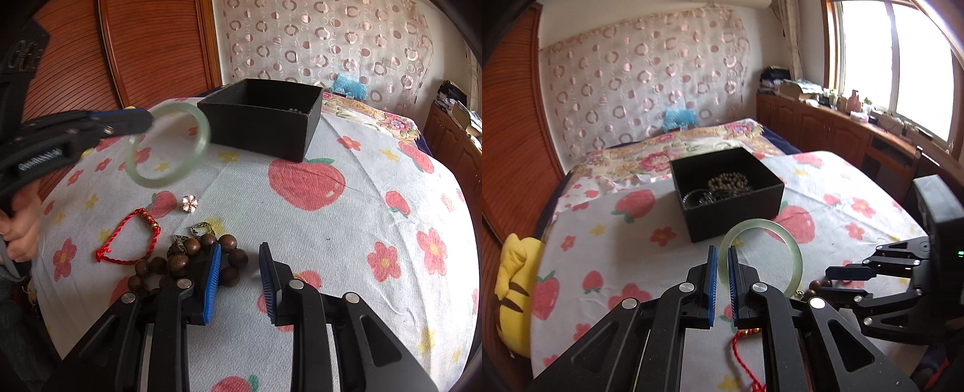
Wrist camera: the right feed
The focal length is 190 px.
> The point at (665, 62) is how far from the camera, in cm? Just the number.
143.4
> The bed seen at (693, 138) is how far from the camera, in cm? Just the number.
124.8
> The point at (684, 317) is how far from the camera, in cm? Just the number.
6.5
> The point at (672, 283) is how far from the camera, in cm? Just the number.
18.6
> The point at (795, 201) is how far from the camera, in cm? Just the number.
28.5
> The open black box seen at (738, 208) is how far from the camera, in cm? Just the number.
21.7
